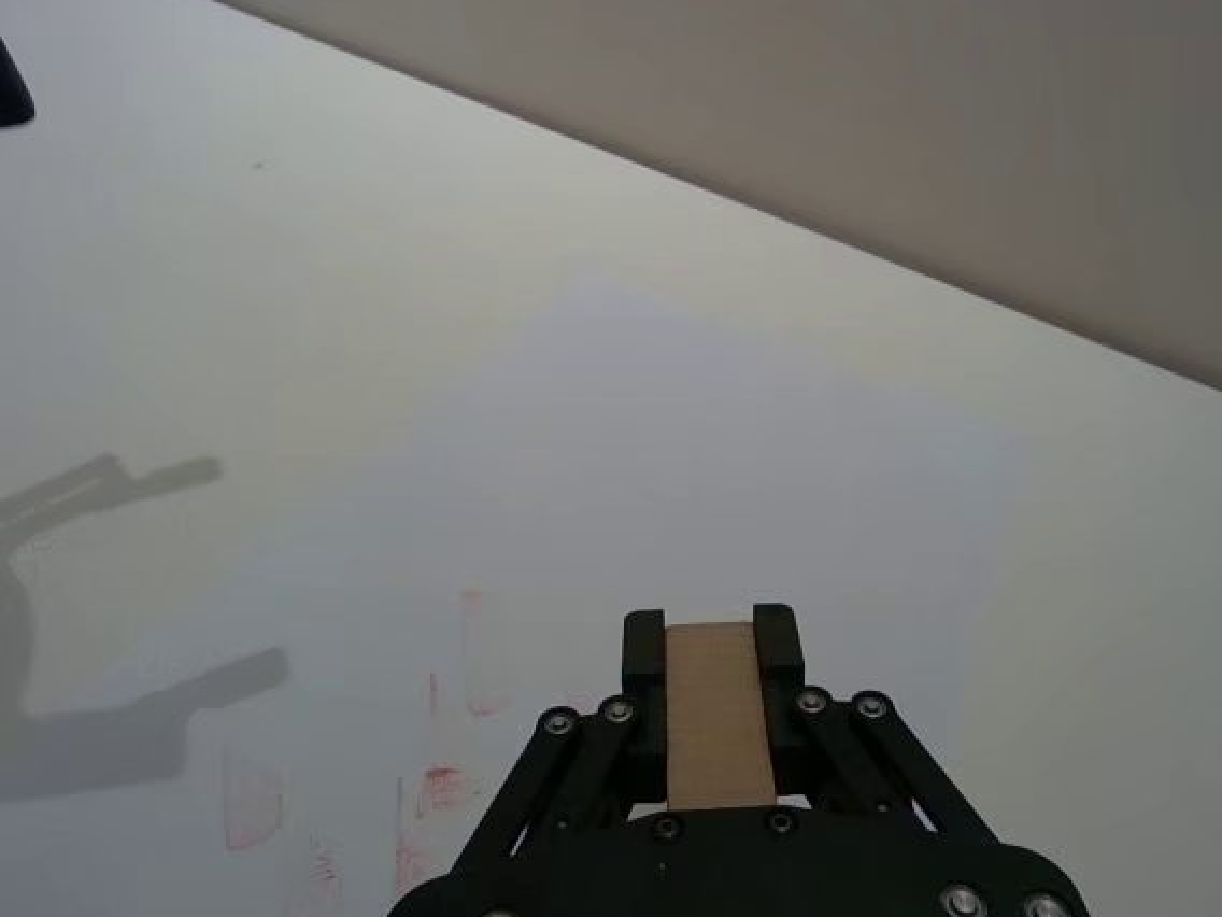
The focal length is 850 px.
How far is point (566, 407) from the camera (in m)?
0.333
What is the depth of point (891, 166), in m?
0.425
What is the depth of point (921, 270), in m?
0.448
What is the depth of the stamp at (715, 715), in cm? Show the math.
Actual size ≈ 1.8 cm
Opposite edges: (668, 716), (765, 714)
Size in the image = √((765 - 668)² + (716 - 714)²) = 97 px
Depth = focal length · actual size / size in the image = 850 · 1.8 / 97 = 15.8 cm
